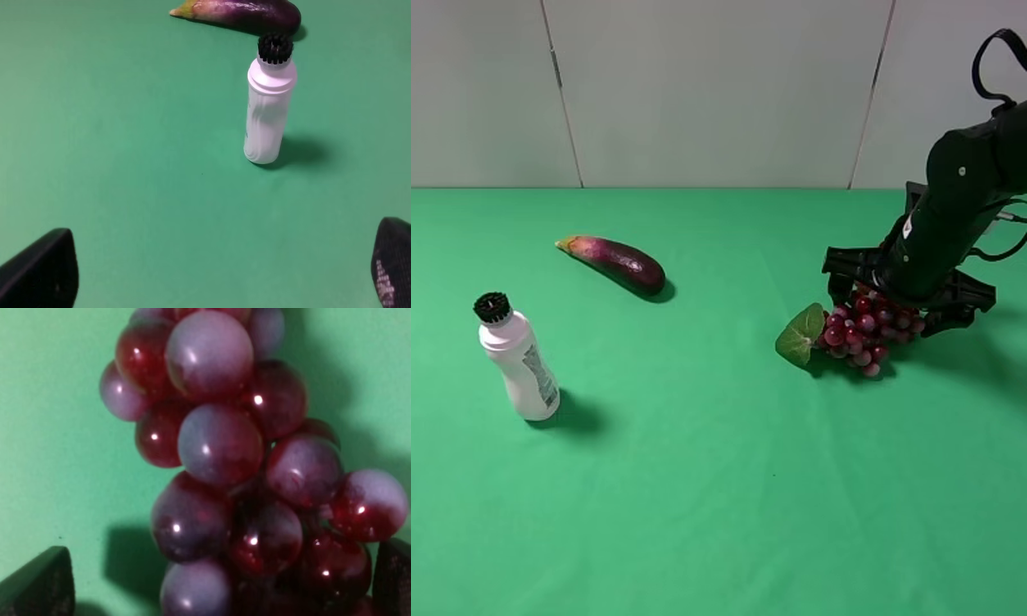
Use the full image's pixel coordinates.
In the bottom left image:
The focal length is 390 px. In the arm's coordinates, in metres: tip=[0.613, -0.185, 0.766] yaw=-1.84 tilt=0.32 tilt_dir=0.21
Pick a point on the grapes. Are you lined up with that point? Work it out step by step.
Grapes: at (225, 455)
Where the gripper would land: (219, 563)
Error right in the image ≈ 0.005 m
Error up in the image ≈ 0.038 m
Image right, in the arm's axes = (cos(yaw), sin(yaw)) = (cos(-1.84), sin(-1.84)) = (-0.266, -0.964)
Image up, in the arm's axes = (-sin(yaw), cos(yaw)) = (0.964, -0.266)
Move = error right × image right + error up × image up = 0.005 × (-0.266, -0.964) + 0.038 × (0.964, -0.266) = (0.035, -0.015) m
New position = tip + move = (0.613, -0.185) + (0.035, -0.015) = (0.648, -0.200) m
Distance to move = √(0.035² + (-0.015)²) = 0.038 m
Lined up (within 0.02 m)? 0.038 ≥ 0.02, so no
